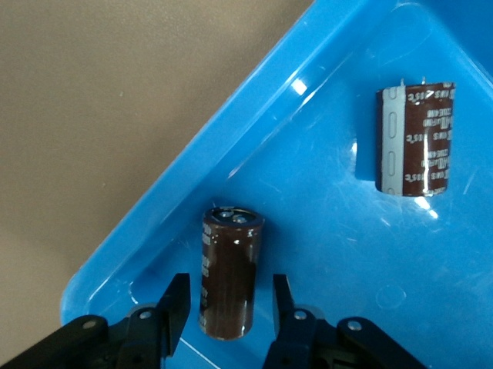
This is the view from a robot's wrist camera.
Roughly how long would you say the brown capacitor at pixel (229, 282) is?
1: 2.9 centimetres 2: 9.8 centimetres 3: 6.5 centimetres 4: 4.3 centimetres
3
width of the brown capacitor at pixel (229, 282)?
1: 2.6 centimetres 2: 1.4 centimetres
1
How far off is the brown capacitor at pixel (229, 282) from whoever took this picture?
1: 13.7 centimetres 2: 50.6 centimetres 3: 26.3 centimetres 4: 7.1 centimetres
1
